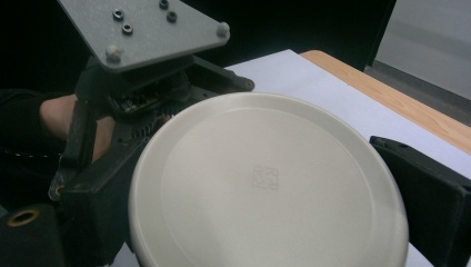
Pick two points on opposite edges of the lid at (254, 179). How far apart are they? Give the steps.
Actual size ≈ 7.8 cm
Endpoints: (132, 179), (392, 179)
Size in pixels = 392 - 132 = 260 px
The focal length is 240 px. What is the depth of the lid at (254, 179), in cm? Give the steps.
Distance = focal length · actual size / size in pixels = 240 · 7.8 / 260 = 7.2 cm
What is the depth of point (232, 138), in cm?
8.2
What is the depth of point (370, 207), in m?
0.070
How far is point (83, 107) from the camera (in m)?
0.131
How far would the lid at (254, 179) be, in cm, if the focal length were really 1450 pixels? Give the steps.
Distance = focal length · actual size / size in pixels = 1450 · 7.8 / 260 = 43.5 cm
